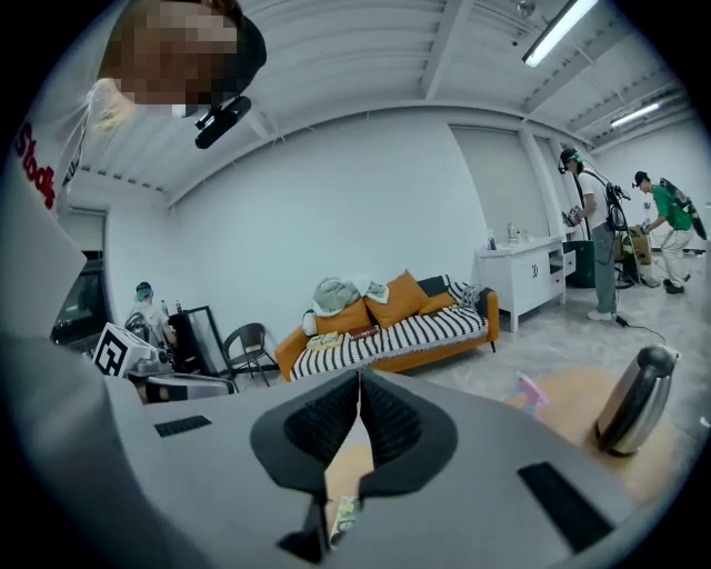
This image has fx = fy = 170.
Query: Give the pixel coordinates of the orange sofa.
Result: (389, 331)
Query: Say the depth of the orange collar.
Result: no orange collar in this image
